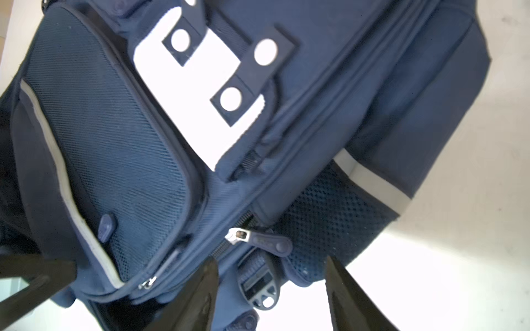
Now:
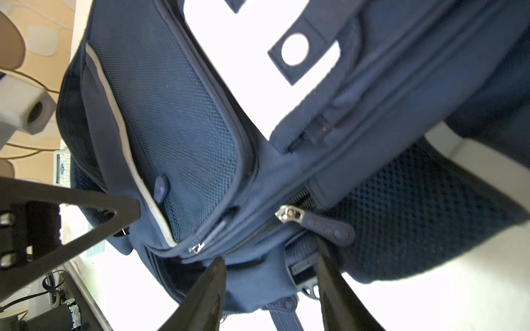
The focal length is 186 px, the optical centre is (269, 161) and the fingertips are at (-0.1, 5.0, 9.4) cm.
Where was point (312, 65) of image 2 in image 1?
[244, 112]
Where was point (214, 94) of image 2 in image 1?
[162, 134]
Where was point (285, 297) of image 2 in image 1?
[243, 316]
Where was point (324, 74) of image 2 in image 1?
[253, 119]
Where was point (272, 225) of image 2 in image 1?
[223, 248]
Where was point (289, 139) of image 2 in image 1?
[229, 171]
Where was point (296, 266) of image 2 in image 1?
[248, 282]
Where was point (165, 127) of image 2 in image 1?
[112, 165]
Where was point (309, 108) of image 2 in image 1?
[243, 145]
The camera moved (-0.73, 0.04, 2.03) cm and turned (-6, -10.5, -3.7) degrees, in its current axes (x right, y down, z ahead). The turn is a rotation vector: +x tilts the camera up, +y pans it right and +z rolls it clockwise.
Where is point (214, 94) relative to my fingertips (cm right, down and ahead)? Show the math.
Same point in image 1: (162, 134)
Lens distortion: small, but non-square pixels can throw off triangulation
Depth ~ 11.2 cm
Right of the camera ~ -3.3 cm
Down from the camera ~ -3.8 cm
From the fingertips = (right, down, depth) - fingertips = (-3.3, -3.8, 11.2) - (-0.1, 5.0, 9.4) = (-3.2, -8.8, 1.8) cm
Would the fingertips close on that exact spot? no
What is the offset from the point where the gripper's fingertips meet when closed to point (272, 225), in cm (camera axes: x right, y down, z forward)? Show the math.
Same point in image 1: (223, 248)
Lens distortion: small, but non-square pixels can throw off triangulation
Depth ~ 11.9 cm
Right of the camera ~ 0.2 cm
Down from the camera ~ 3.9 cm
From the fingertips = (right, down, depth) - fingertips = (0.2, 3.9, 11.9) - (-0.1, 5.0, 9.4) = (0.3, -1.1, 2.5) cm
Would the fingertips close on that exact spot? no
